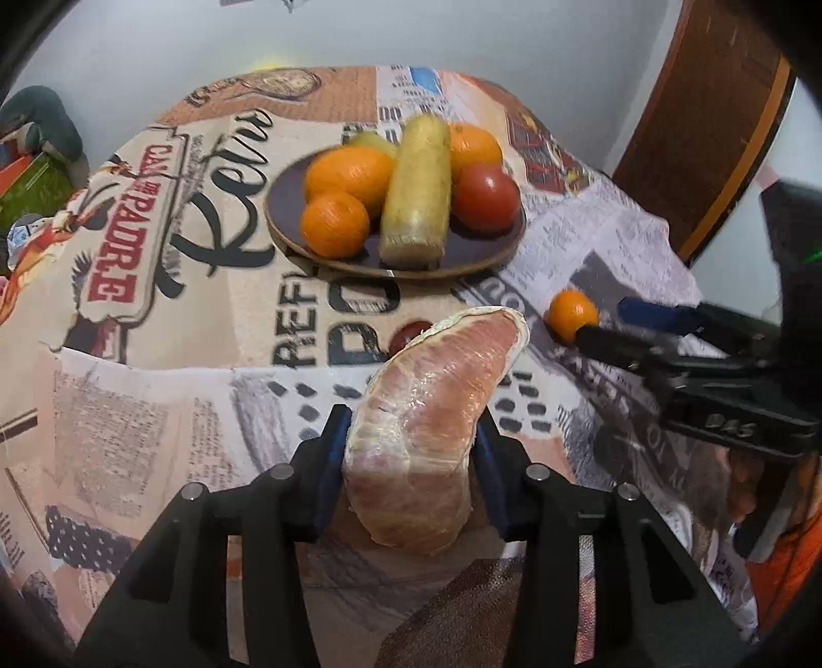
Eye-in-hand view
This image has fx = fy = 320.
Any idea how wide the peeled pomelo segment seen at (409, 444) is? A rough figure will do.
About 4 cm

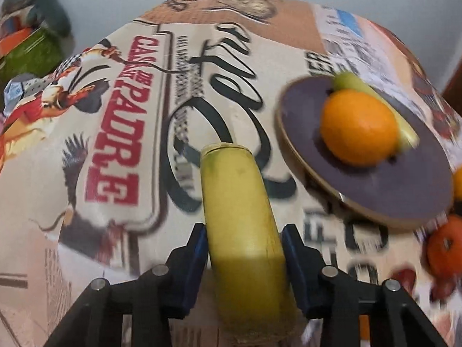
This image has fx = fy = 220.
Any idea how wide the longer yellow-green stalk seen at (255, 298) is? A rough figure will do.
About 4 cm

